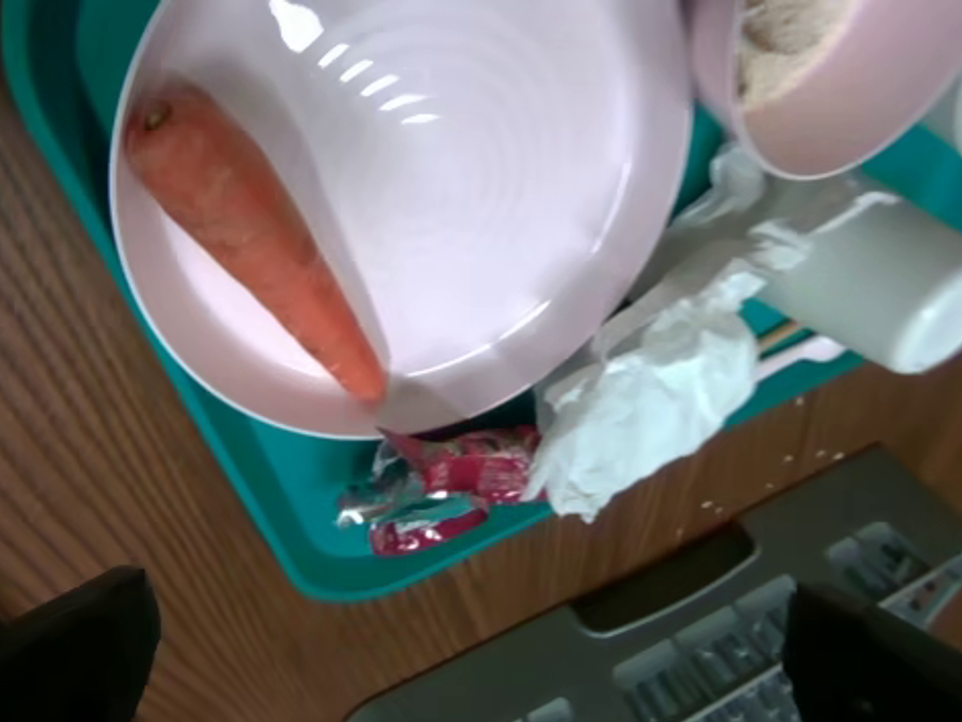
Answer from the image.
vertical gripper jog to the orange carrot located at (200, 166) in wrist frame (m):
up: 0.046
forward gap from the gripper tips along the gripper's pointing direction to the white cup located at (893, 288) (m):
0.178
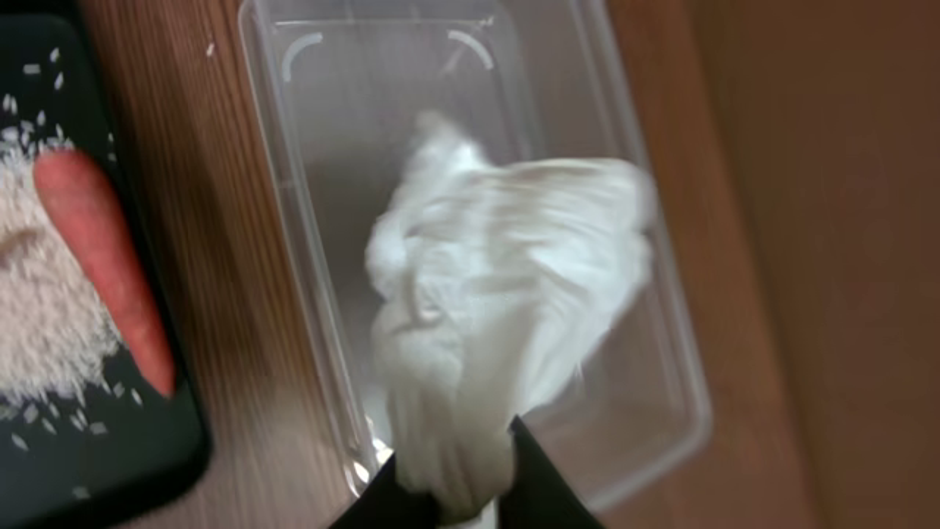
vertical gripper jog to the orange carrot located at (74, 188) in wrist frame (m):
up: 0.006
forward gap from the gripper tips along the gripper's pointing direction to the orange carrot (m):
0.147
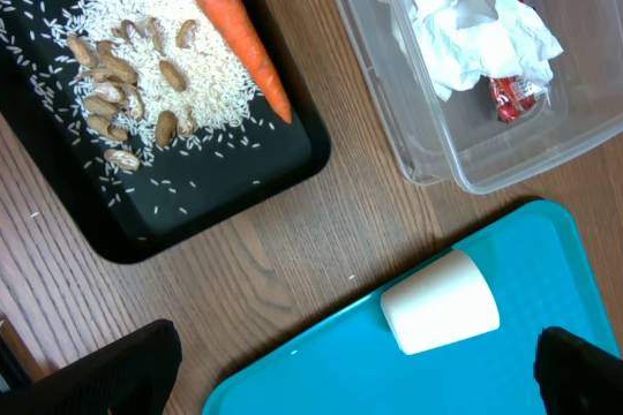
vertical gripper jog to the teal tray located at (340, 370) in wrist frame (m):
down: 0.227
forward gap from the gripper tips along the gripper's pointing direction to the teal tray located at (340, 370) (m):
0.184
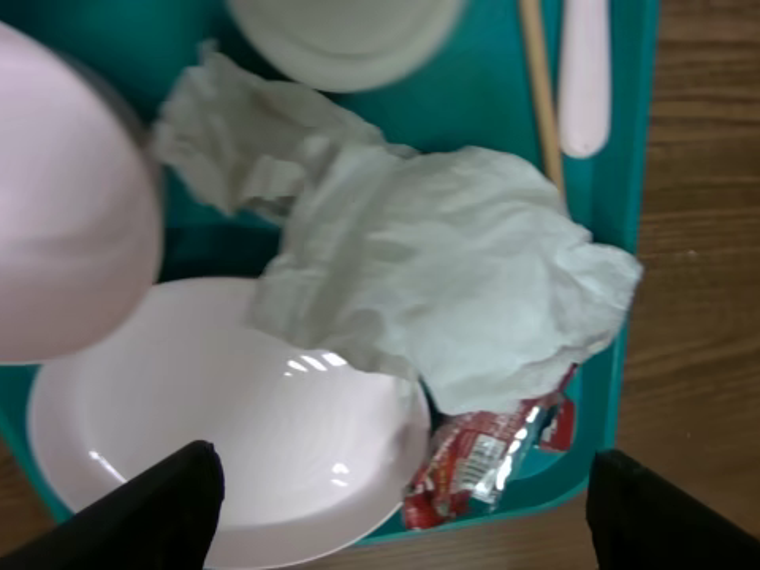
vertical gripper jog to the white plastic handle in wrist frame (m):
up: 0.053
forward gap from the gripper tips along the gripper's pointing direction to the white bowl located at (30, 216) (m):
0.121
